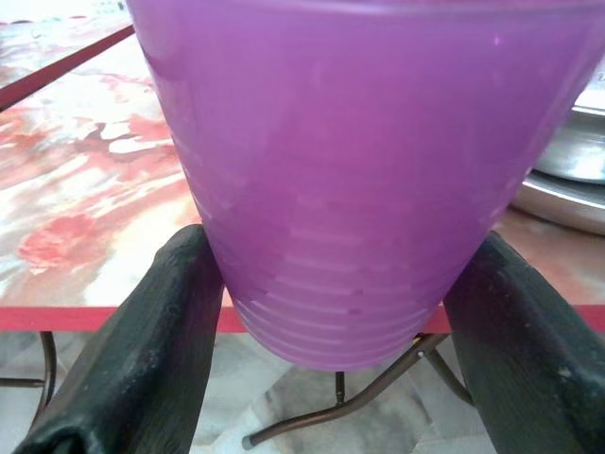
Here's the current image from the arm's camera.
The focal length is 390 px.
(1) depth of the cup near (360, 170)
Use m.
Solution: 0.053
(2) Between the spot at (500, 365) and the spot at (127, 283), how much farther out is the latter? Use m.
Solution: 0.135
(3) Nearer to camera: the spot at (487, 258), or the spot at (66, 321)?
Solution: spot at (487, 258)
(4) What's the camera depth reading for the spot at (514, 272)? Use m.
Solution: 0.071
